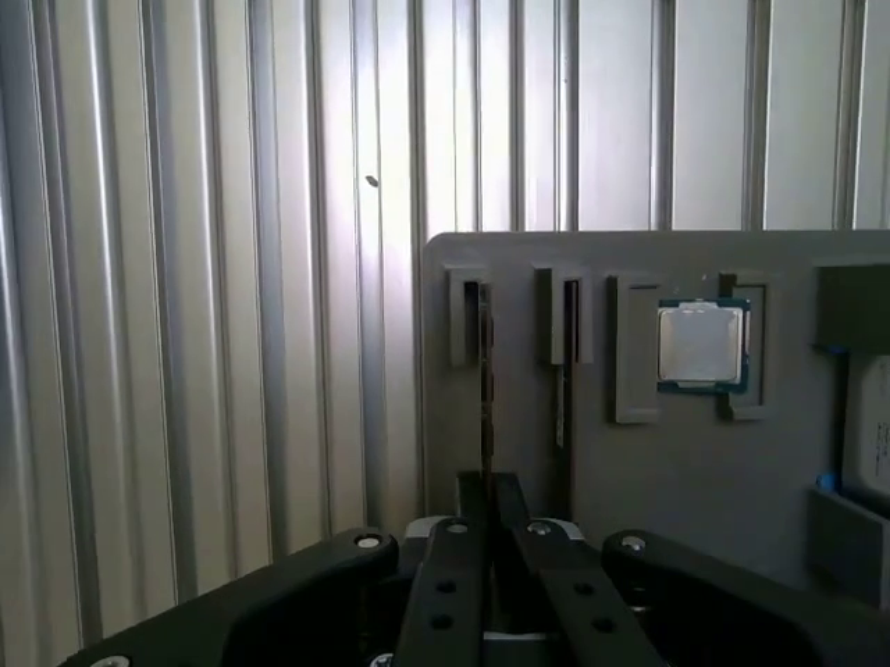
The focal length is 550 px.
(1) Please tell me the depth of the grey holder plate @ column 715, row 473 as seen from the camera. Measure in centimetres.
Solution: 22.5 cm.
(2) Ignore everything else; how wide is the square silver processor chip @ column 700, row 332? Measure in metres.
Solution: 0.031 m.
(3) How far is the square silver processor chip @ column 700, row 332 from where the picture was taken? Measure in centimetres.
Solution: 21.1 cm.
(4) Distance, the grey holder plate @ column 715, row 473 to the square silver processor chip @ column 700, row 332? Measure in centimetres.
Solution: 6.1 cm.
